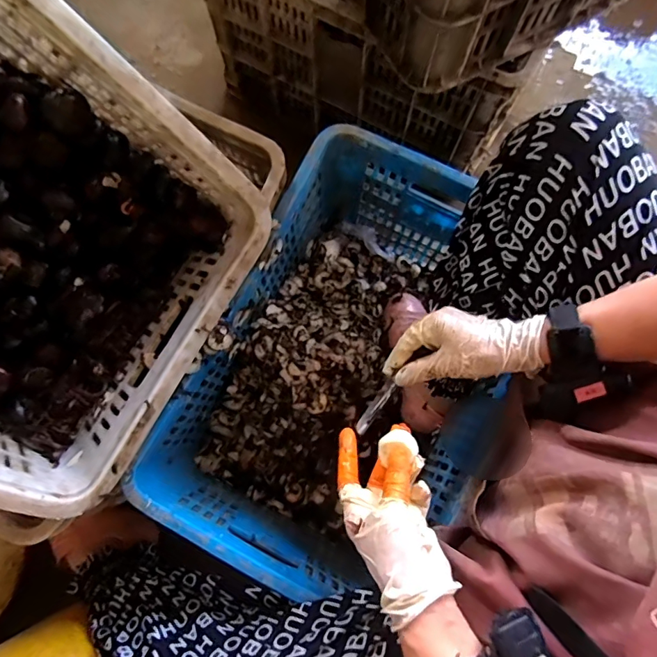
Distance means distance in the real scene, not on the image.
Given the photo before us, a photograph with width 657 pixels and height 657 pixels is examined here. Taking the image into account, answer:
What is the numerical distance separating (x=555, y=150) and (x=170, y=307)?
1.349 ft

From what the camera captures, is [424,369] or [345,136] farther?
[345,136]

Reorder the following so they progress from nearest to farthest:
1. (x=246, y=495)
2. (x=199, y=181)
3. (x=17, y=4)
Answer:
(x=17, y=4), (x=199, y=181), (x=246, y=495)

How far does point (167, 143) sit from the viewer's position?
42.7cm

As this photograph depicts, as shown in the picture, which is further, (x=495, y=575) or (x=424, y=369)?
(x=424, y=369)

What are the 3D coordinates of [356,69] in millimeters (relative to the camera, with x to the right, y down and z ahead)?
(42, -389, 670)

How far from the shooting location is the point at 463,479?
0.493 meters

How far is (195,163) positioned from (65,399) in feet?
0.971

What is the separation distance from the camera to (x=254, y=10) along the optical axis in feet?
2.259

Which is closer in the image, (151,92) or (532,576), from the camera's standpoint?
(532,576)

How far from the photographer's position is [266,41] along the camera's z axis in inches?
28.79

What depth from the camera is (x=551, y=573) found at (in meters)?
0.328

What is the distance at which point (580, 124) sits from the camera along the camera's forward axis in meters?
0.386

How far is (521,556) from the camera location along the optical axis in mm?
351

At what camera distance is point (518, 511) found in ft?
1.286

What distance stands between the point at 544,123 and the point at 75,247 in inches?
19.19

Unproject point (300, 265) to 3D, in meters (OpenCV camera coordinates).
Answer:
(-0.045, -0.101, 0.712)

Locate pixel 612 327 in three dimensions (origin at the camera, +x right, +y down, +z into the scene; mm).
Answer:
(227, -1, 358)

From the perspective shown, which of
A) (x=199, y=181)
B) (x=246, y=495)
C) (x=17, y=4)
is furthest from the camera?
(x=246, y=495)

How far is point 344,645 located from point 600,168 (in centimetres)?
47.1

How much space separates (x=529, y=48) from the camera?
0.550m

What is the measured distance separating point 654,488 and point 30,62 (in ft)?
2.077

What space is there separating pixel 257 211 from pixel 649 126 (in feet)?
2.611
